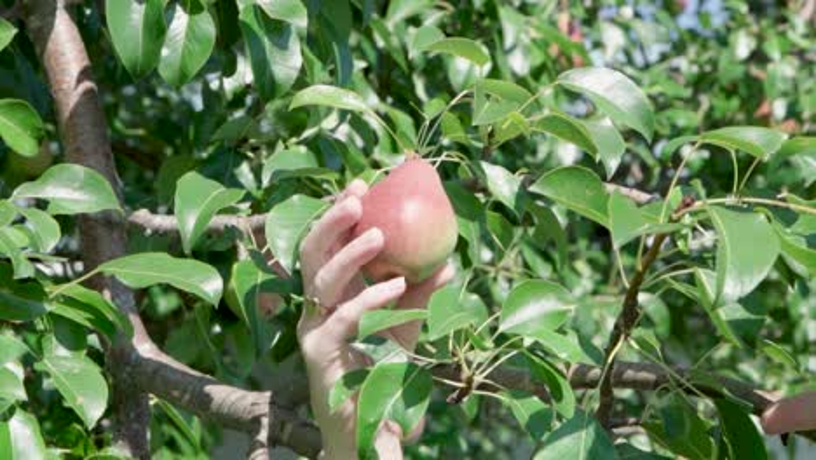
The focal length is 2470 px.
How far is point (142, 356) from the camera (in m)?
1.813
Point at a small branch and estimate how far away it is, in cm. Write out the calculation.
Pixel: (628, 323)
Edge pixels: (598, 420), (684, 197)
Size in the image = sqrt((684 - 598)^2 + (420 - 197)^2) = 239 px
Actual size ≈ 14.8 cm
Distance from the camera = focal length * actual size / size in the image = 2470 * 14.8 / 239 = 153.0 cm
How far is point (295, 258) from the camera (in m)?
1.599
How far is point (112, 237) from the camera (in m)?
1.861
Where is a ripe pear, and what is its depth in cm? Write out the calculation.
Pixel: (408, 222)
Edge pixels: (407, 281), (414, 155)
Size in the image = sqrt((414 - 407)^2 + (281 - 155)^2) = 126 px
Actual size ≈ 7.9 cm
Distance from the camera = focal length * actual size / size in the image = 2470 * 7.9 / 126 = 154.9 cm
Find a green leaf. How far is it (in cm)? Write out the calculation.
Pixel: (166, 274)
Edge pixels: (100, 265), (222, 284)
Size in the image = sqrt((222 - 100)^2 + (284 - 265)^2) = 123 px
Actual size ≈ 8.1 cm
Distance from the camera = focal length * actual size / size in the image = 2470 * 8.1 / 123 = 162.7 cm
